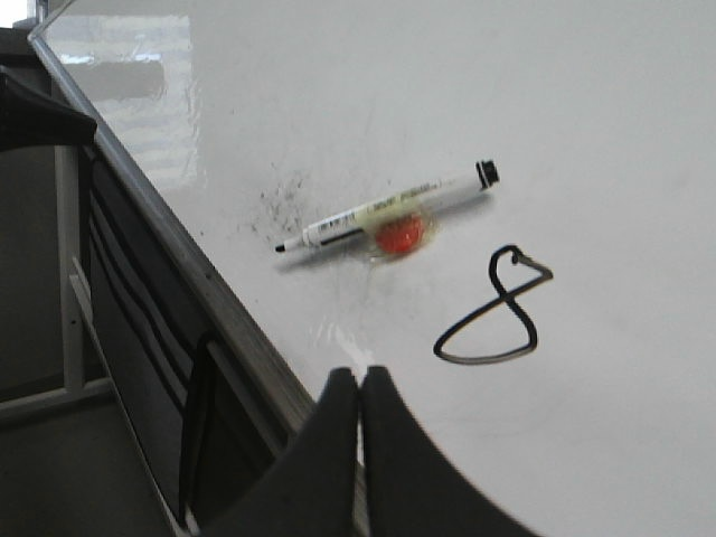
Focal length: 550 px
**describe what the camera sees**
A white tabletop with a capped-end white marker, a small clear wrapper with something red in it and a looped black cord, with dark gripper fingers at the bottom edge.

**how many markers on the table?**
Just one

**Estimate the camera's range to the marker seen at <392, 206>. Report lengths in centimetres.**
around 30.4 cm

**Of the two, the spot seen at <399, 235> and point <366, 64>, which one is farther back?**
point <366, 64>

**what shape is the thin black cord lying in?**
It's bent into a loop that crosses over itself, with a small hook at one end.

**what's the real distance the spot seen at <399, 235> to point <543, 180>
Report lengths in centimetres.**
around 8.2 cm

